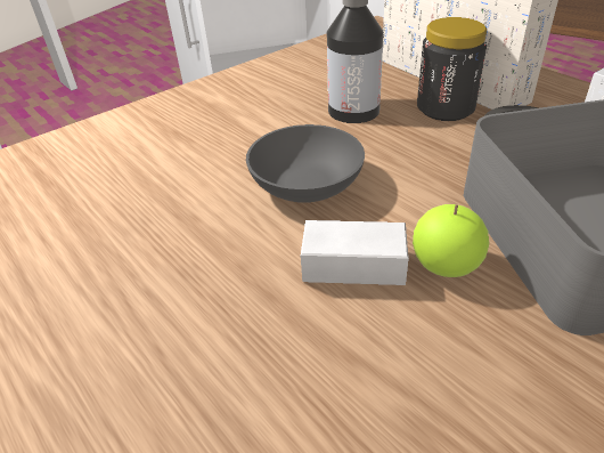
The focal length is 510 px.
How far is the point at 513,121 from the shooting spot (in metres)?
0.50

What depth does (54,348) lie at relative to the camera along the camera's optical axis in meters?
0.41

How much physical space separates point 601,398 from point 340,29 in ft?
1.51

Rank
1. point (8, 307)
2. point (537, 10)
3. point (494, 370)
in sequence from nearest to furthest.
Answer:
point (494, 370)
point (8, 307)
point (537, 10)

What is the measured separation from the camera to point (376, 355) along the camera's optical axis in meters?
0.39

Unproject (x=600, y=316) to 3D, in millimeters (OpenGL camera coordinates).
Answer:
(224, -68, -376)

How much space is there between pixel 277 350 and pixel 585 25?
188.2cm

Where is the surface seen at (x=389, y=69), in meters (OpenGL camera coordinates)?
(0.135, 0.242, -0.782)

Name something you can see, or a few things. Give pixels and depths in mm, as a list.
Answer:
- jar (451, 67): 601 mm
- block (354, 252): 425 mm
- bowl (305, 162): 586 mm
- bin (603, 199): 511 mm

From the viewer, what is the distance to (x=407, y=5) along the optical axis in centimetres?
71.3

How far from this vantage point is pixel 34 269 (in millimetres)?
482

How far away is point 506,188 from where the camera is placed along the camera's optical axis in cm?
43.9

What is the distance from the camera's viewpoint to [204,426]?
35.4 cm

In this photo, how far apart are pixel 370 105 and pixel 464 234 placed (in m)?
0.29

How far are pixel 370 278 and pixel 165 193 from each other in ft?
0.83

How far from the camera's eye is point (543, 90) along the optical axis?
0.70 metres

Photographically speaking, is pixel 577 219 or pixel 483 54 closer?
pixel 577 219
